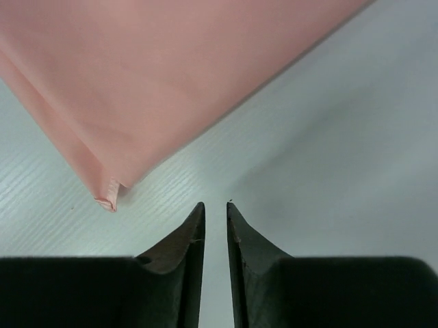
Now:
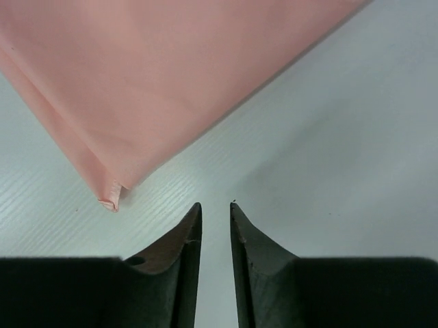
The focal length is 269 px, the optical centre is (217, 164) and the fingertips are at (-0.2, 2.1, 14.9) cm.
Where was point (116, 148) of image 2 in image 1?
[113, 142]
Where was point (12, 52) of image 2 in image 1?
out of view
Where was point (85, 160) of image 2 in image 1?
[79, 155]
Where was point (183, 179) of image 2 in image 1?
[188, 176]
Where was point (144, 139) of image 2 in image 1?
[145, 133]
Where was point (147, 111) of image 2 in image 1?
[147, 101]
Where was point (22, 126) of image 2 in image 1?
[10, 116]
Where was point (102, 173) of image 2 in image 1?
[98, 170]
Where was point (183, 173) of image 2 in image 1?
[187, 171]
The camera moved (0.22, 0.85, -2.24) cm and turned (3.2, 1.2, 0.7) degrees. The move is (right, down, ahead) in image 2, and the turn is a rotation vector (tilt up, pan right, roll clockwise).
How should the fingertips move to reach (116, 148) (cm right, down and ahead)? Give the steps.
In image 1: (113, 142)
Lens distortion: small
Corrected for the turn = (113, 142) rotated by (-3.2, -1.2, -0.7) degrees = (107, 158)
Shift in y = 158 - 148 = 10 px
Pixels from centre = 158 - 164 = -6 px
Depth = (focal length * move down - pixels from centre * move ahead) / shift = (269 * 0.85 - (-6) * (-2.24)) / 10 = (228.65 - 13.44) / 10 = 215.21 / 10 = 21.5 cm
Right of the camera = (x - centre x) * depth / focal length = (116 - 217) * 21.5 / 269 = -8.1 cm
Down from the camera = (y - centre y) * depth / focal length = (148 - 164) * 21.5 / 269 = -1.3 cm
Offset = (right, down, depth) - fingertips = (-8.1, -1.3, 21.5) - (-0.2, 2.1, 14.9) = (-7.9, -3.4, 6.6) cm
Between the fingers? no
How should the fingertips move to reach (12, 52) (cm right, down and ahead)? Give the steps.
In image 1: out of view, so can't triangulate
Depth ≈ 19.2 cm
Right of the camera ≈ -14.9 cm
Down from the camera ≈ -8.1 cm
Offset = (right, down, depth) - fingertips = (-14.9, -8.1, 19.2) - (-0.2, 2.1, 14.9) = (-14.7, -10.2, 4.3) cm
Between the fingers? no
